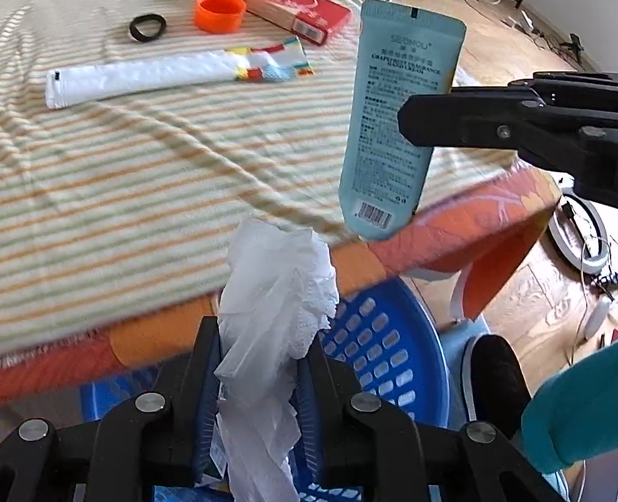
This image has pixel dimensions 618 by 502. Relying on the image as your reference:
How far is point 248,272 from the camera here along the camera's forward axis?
112mm

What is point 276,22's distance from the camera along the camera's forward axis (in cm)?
33.3

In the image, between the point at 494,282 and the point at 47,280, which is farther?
the point at 494,282

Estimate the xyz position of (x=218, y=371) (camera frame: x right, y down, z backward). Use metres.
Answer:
(-0.022, 0.031, -0.093)

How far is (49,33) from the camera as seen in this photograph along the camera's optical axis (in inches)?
9.70

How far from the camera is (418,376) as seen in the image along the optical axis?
0.284 metres

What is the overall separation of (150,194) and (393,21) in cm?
15.9

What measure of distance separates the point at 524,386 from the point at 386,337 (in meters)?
0.329

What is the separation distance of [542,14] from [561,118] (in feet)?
10.267

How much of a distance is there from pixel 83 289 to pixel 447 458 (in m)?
0.176

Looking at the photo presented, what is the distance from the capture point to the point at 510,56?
1.401 metres

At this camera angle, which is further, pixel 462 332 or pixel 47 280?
pixel 462 332

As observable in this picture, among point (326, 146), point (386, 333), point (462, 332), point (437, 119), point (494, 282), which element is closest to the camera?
point (437, 119)

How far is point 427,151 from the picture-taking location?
5.70 inches

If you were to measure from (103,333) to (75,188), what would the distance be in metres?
0.088

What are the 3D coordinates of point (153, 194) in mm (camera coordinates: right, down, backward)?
(-89, -32, -206)

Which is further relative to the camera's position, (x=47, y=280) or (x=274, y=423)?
(x=47, y=280)

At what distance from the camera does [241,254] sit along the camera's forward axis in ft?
0.383

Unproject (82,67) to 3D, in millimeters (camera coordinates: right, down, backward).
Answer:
(-160, -133, -219)

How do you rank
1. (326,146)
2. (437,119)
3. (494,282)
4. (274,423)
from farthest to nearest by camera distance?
(494,282), (326,146), (437,119), (274,423)

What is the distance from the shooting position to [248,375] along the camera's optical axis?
0.311 ft

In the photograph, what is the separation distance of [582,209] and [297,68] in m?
0.993

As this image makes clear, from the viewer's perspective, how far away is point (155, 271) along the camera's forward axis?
0.187m
